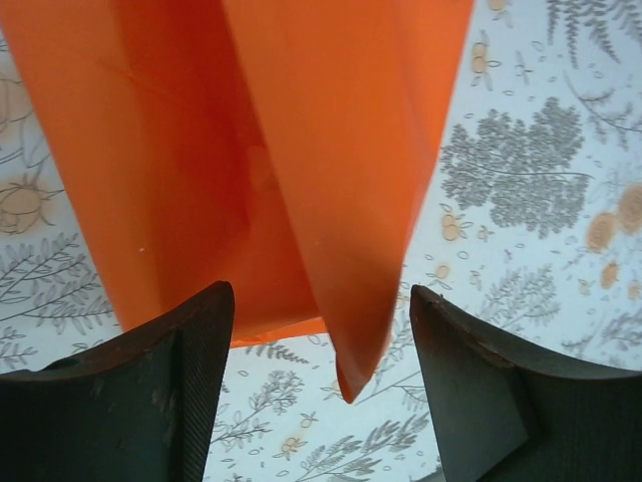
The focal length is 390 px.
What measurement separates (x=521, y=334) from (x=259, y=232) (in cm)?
20.4

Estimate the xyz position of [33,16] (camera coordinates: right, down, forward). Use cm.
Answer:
(-10.2, -8.1, 14.0)

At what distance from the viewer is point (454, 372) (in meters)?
0.100

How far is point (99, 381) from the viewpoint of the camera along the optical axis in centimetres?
6.4

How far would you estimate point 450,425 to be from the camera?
10.4 centimetres

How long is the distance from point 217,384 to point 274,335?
70 mm

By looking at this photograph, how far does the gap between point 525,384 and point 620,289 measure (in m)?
0.320

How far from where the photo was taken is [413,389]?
0.242 metres

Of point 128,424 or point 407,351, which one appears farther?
point 407,351

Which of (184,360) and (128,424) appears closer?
(128,424)

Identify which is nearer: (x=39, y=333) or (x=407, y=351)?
(x=39, y=333)

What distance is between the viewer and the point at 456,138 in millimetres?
224

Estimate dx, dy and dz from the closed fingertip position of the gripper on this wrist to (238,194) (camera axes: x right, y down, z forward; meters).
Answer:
(-0.037, -0.040, 0.029)

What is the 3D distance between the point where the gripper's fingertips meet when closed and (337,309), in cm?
2.6

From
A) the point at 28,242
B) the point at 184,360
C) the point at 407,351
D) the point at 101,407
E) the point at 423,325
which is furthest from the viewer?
the point at 407,351

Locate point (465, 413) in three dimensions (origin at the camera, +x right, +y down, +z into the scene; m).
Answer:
(0.036, 0.041, 0.093)

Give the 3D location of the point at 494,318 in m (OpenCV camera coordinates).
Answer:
(0.117, 0.051, 0.259)

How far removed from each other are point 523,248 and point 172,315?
0.232 m

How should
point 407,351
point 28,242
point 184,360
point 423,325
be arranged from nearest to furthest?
point 184,360
point 423,325
point 28,242
point 407,351

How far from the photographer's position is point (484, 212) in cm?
24.1

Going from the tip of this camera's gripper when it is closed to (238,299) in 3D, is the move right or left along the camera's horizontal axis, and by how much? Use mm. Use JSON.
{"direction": "left", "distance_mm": 38}

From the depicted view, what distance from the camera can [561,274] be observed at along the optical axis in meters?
0.279

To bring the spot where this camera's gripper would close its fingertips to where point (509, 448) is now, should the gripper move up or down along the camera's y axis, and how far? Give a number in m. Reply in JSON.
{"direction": "down", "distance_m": 0.019}

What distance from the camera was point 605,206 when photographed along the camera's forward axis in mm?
286

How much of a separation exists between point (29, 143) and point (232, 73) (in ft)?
0.272

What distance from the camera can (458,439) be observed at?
0.323ft

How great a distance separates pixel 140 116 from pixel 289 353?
132 mm
